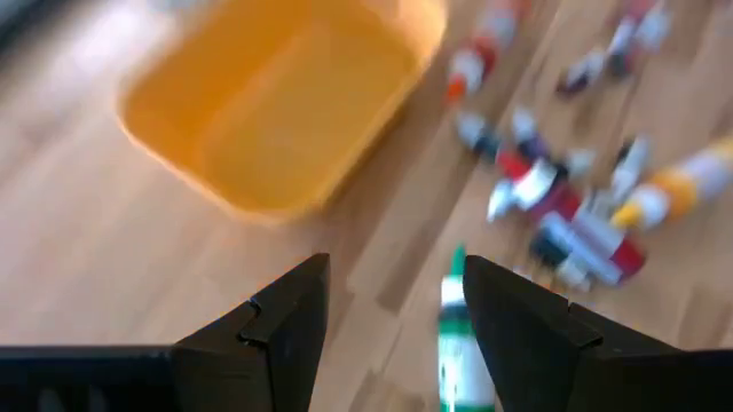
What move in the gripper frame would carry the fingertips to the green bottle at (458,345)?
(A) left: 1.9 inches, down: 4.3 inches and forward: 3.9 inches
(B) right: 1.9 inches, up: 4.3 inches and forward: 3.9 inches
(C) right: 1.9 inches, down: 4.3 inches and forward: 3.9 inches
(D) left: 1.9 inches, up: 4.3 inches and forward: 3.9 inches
C
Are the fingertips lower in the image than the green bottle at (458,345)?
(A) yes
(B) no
B
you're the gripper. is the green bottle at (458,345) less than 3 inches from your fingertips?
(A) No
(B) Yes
A
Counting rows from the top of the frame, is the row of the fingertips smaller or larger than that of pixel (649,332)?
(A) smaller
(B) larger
A
